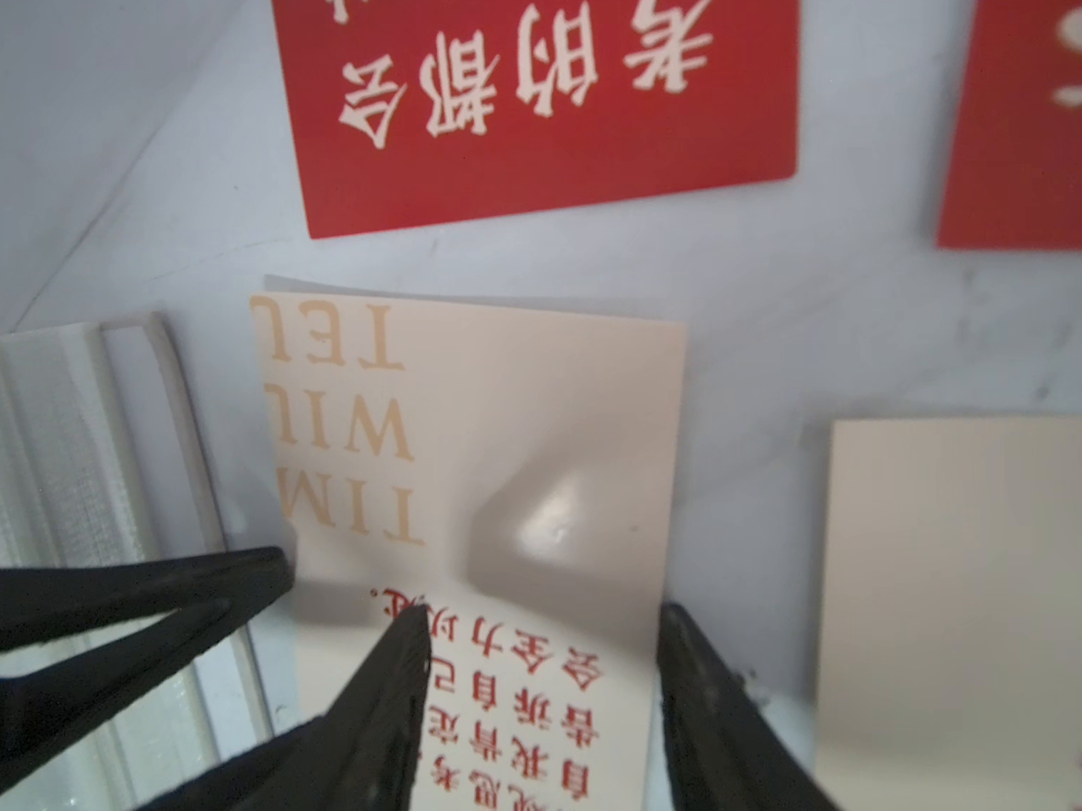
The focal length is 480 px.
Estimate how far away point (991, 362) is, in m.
0.07
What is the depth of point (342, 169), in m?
0.10
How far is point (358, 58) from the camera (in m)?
0.09
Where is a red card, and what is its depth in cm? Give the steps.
Location: (497, 85)
Edges: (287, 96), (796, 96)
Apparent size = 796 - 287 = 509 px
Real size: about 9.5 cm
Distance from the camera = focal length * real size / apparent size = 480 * 9.5 / 509 = 9.0 cm
